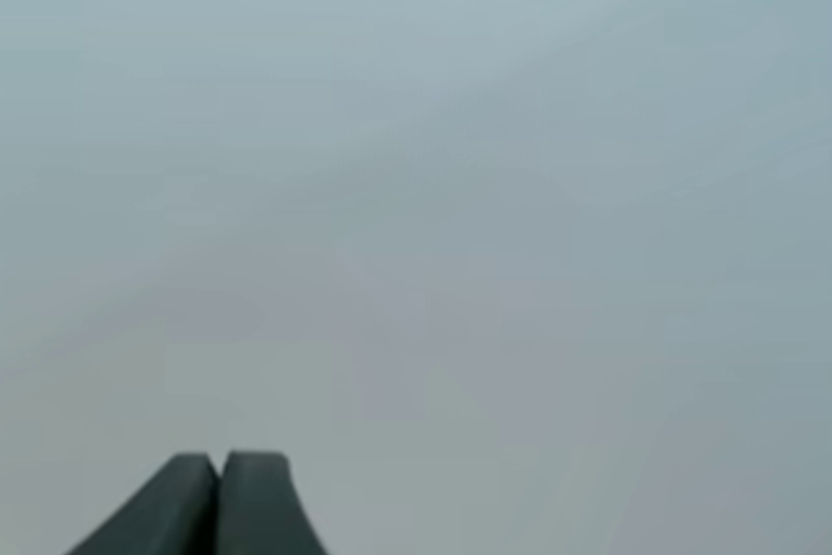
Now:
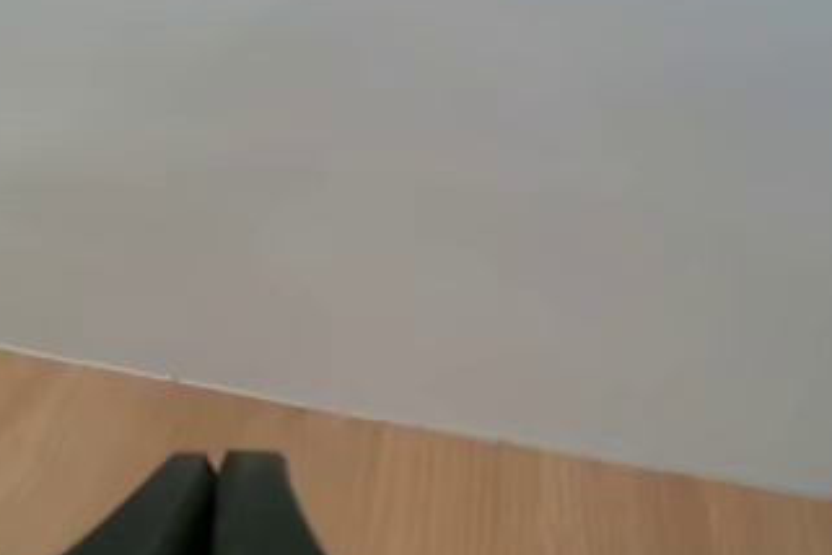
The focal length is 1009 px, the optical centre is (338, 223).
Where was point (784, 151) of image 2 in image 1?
[654, 369]
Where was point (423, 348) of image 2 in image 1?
[337, 551]
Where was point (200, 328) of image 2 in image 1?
hidden
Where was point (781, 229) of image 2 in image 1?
[658, 437]
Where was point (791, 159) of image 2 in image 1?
[662, 376]
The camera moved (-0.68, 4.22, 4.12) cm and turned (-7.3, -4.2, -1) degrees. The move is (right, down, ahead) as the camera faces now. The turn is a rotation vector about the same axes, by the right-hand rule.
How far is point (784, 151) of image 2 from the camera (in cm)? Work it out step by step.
Match in image 1: (654, 369)
Lens distortion: small
Without the rotation = (654, 369) rotated by (7.3, 4.2, 1) degrees = (732, 248)
Shift in y = 248 - 151 = 97 px
Pixels from centre = 248 - 223 = 25 px
Depth = (focal length * move down - pixels from centre * move ahead) / shift = (1009 * 4.22 - 25 * 4.12) / 97 = (4257.98 - 103) / 97 = 4154.98 / 97 = 42.8 cm
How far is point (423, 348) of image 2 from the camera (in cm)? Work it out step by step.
Match in image 1: (337, 551)
Lens distortion: small
Without the rotation = (337, 551) rotated by (7.3, 4.2, 1) degrees = (406, 415)
Shift in y = 415 - 348 = 67 px
Pixels from centre = 415 - 223 = 192 px
Depth = (focal length * move down - pixels from centre * move ahead) / shift = (1009 * 4.22 - 192 * 4.12) / 67 = (4257.98 - 791.04) / 67 = 3466.94 / 67 = 51.7 cm
